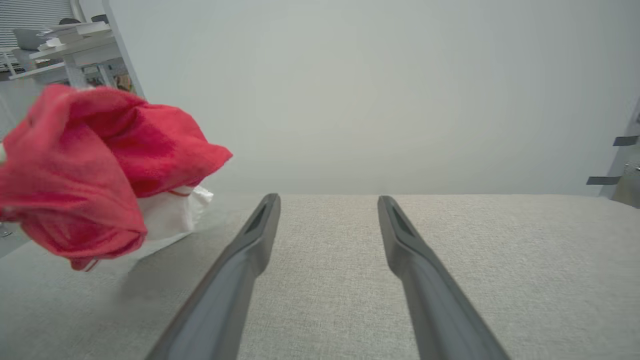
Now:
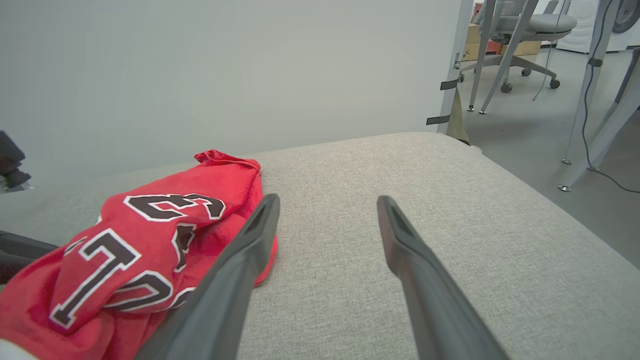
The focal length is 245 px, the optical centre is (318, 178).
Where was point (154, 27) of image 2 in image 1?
[309, 69]
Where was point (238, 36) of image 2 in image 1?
[383, 78]
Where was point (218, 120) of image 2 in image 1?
[346, 154]
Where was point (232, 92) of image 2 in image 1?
[365, 129]
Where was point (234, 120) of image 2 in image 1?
[361, 156]
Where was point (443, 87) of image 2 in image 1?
[617, 142]
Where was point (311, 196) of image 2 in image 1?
[482, 267]
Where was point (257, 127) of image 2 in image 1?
[382, 165]
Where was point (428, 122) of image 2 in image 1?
[589, 181]
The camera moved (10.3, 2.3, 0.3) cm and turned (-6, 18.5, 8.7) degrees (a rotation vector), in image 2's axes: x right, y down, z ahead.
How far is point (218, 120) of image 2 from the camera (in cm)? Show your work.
In image 1: (346, 154)
Lens distortion: small
Corrected for the turn = (346, 154) rotated by (6, -18.5, -8.7) degrees = (260, 129)
Parallax in x = 260 − 218 = 42 px
Pixels from centre = 260 − 318 = -58 px
Depth = (focal length × move right − pixels from centre × move ahead) ÷ parallax = (245 × 10.3 − (-58) × 0.3) ÷ 42 = (2523.5 − (-17.4)) ÷ 42 = 2540.9 ÷ 42 = 60.5 cm
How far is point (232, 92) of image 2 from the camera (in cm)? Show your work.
In image 1: (365, 129)
Lens distortion: small
Corrected for the turn = (365, 129) rotated by (6, -18.5, -8.7) degrees = (275, 101)
Parallax in x = 275 − 232 = 43 px
Pixels from centre = 275 − 318 = -43 px
Depth = (focal length × move right − pixels from centre × move ahead) ÷ parallax = (245 × 10.3 − (-43) × 0.3) ÷ 43 = (2523.5 − (-12.9)) ÷ 43 = 2536.4 ÷ 43 = 59.0 cm
